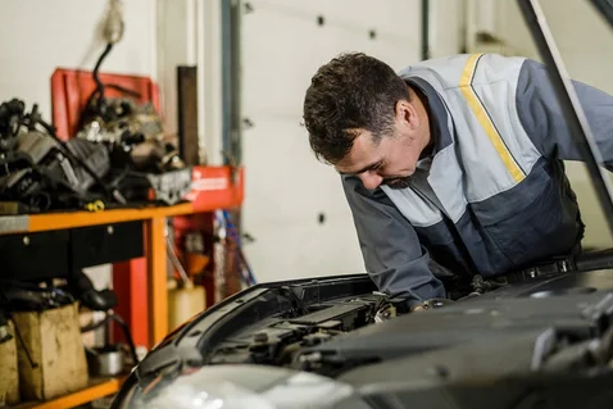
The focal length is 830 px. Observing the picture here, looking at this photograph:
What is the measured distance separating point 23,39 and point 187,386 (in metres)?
3.04

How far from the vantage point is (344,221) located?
19.4 ft

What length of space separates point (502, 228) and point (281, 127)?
3211 millimetres

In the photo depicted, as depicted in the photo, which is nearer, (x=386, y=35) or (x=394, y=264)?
(x=394, y=264)

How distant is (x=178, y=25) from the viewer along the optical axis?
15.2ft

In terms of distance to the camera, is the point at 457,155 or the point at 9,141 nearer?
the point at 457,155

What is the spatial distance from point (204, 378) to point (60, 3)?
322 cm

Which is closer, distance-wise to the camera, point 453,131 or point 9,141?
point 453,131

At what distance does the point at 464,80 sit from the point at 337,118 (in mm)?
379

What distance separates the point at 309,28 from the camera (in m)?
5.39

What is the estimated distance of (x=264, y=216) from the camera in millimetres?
5058

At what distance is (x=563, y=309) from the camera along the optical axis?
1.23 metres

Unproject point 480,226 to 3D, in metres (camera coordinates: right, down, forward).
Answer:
(0.45, 0.06, 2.13)

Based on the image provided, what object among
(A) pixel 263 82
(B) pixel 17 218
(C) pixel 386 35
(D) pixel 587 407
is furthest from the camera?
(C) pixel 386 35

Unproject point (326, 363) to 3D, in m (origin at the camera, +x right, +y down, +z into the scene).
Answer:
(0.03, 0.24, 1.27)

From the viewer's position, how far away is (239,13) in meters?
4.81

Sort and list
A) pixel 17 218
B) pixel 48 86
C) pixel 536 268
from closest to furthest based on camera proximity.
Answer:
pixel 536 268
pixel 17 218
pixel 48 86

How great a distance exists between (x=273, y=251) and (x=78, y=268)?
201 cm

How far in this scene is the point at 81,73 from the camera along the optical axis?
4.15m

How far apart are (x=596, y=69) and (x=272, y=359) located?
616cm

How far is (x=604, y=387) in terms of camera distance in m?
1.01

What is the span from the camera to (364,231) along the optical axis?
7.36ft

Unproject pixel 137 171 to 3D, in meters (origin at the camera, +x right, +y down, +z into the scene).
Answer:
(-0.74, -0.15, 3.71)
